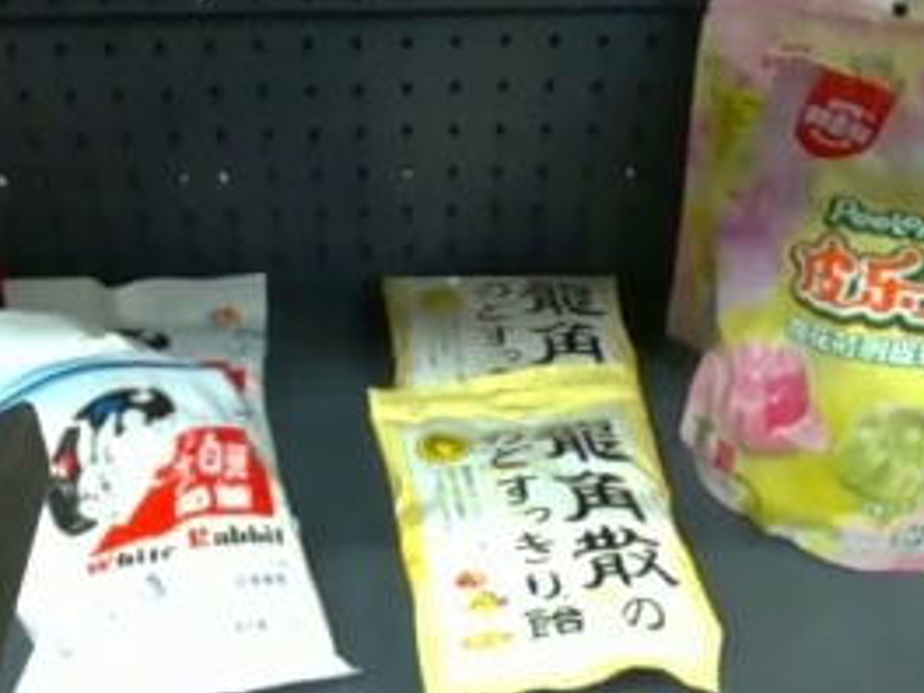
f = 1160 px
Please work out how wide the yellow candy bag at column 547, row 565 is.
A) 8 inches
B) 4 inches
B
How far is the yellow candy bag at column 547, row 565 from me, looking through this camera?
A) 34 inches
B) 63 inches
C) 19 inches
C
